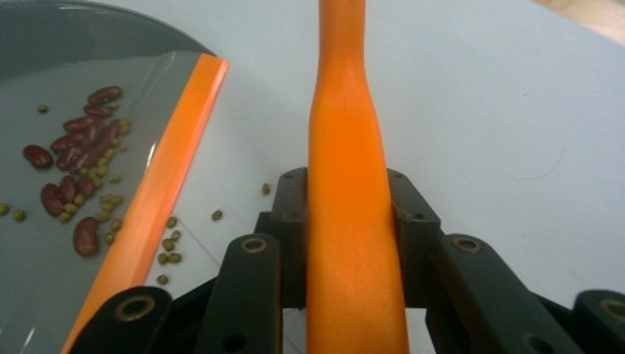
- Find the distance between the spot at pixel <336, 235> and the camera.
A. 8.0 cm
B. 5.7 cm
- A. 8.0 cm
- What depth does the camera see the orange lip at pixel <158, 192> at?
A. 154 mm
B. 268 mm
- A. 154 mm
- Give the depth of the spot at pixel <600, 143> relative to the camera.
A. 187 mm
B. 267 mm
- A. 187 mm
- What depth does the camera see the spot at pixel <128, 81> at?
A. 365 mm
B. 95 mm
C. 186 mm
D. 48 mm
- C. 186 mm
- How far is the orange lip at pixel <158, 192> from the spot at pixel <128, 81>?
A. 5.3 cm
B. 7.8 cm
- B. 7.8 cm
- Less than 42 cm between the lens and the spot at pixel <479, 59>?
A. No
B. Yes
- B. Yes
